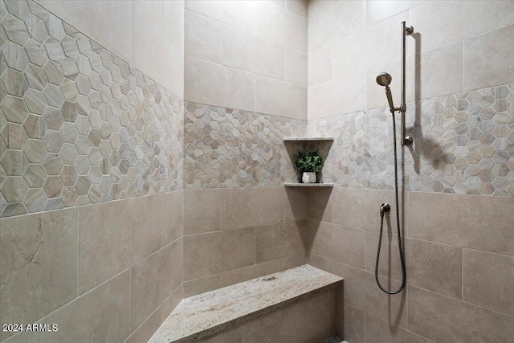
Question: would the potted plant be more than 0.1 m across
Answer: yes

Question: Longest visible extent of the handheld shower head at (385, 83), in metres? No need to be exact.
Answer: 0.2 m

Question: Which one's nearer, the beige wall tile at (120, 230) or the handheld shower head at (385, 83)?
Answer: the beige wall tile

